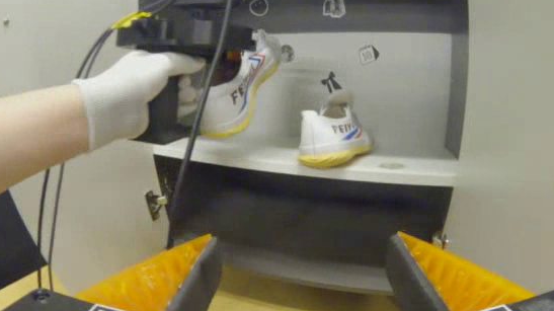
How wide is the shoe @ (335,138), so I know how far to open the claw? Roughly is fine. 8 centimeters wide.
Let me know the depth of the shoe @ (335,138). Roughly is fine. Around 42 centimeters.
